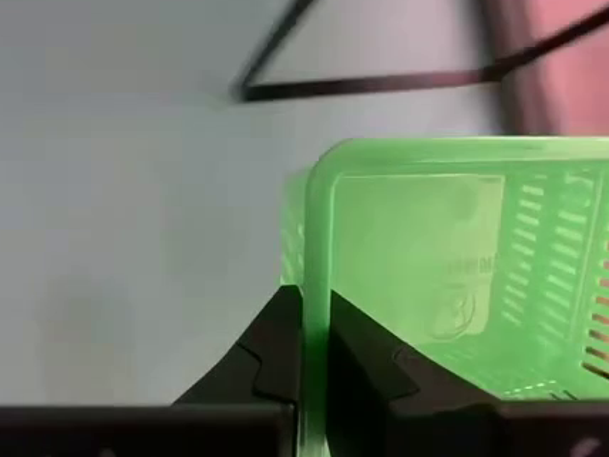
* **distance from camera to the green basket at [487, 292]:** 179 mm
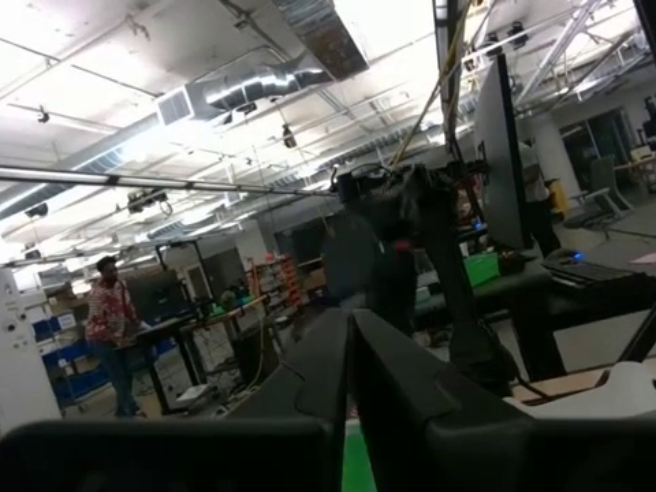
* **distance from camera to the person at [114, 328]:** 4024 mm
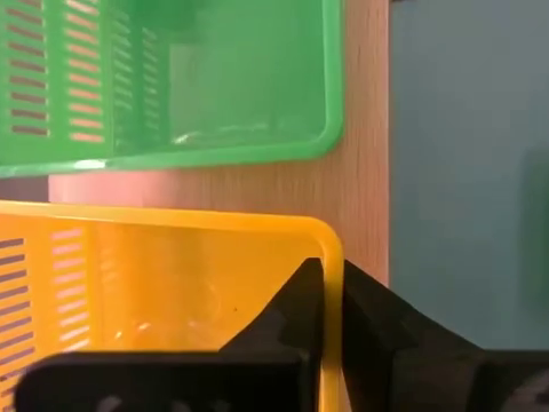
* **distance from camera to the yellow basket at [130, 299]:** 205 mm
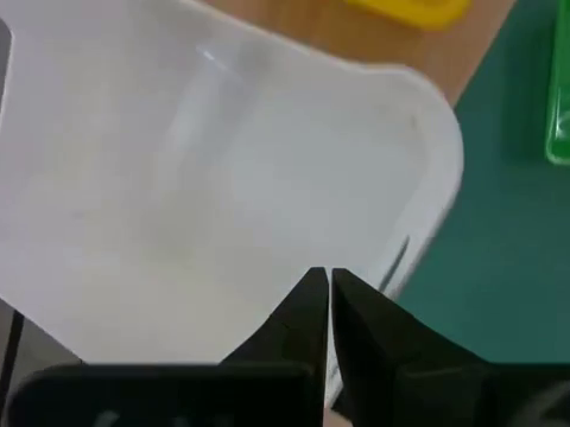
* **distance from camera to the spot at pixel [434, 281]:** 324 mm
